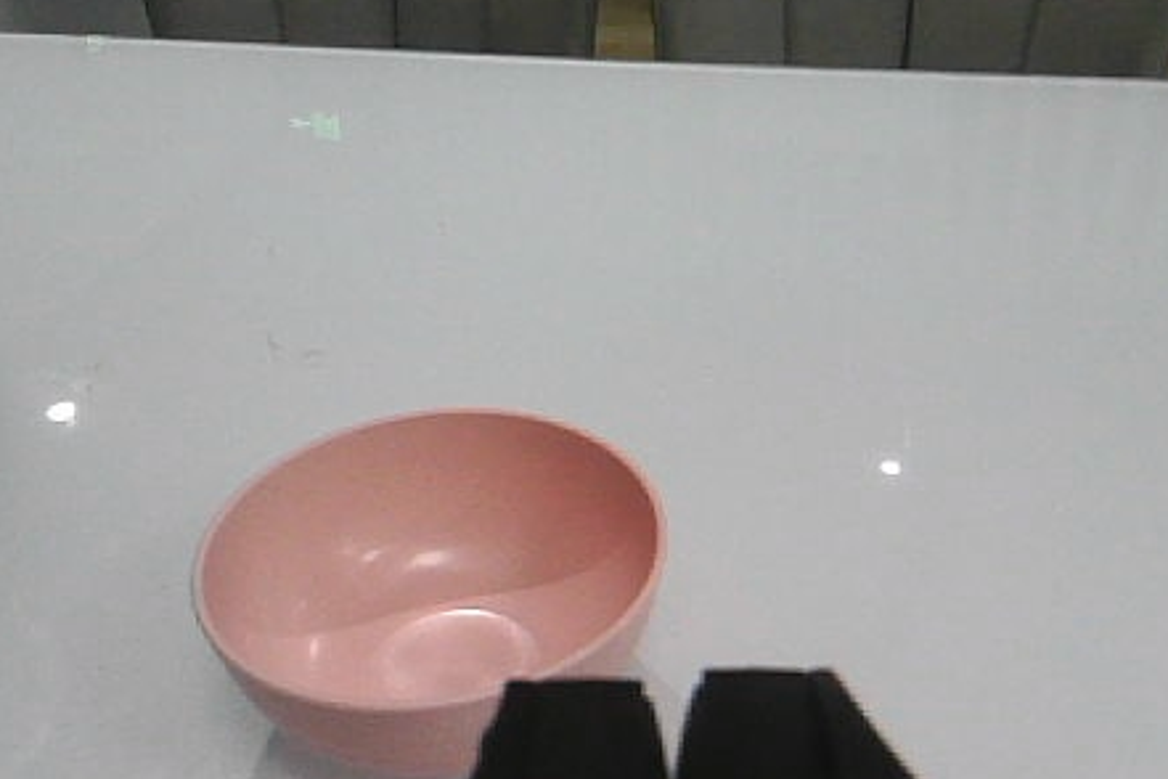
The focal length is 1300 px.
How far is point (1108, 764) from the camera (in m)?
0.38
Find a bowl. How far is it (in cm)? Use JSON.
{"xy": [422, 560], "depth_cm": 42.5}
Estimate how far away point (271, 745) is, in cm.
38.8
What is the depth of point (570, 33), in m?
1.25
